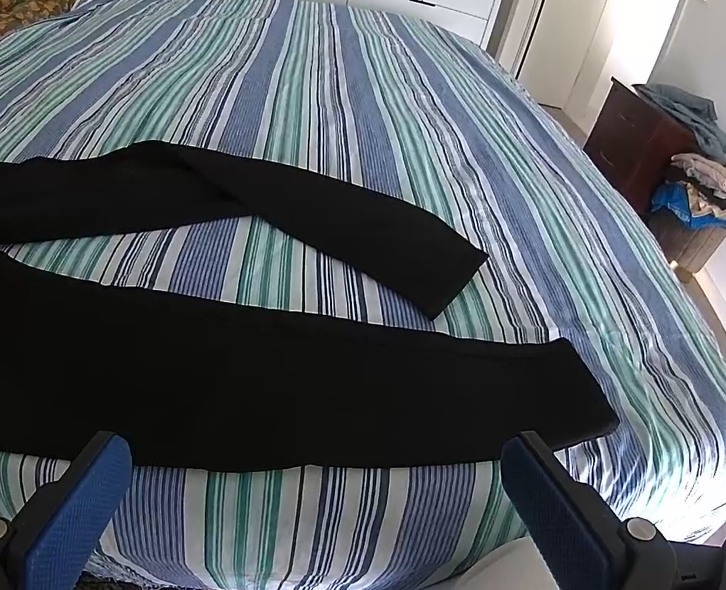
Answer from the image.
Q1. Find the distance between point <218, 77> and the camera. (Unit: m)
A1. 0.732 m

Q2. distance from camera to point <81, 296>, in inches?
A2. 13.2 in

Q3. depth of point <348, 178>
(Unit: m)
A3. 0.563 m

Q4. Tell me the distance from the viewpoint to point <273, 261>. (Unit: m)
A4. 0.433 m

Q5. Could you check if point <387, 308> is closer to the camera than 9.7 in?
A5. no

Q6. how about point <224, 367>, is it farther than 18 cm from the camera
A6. yes

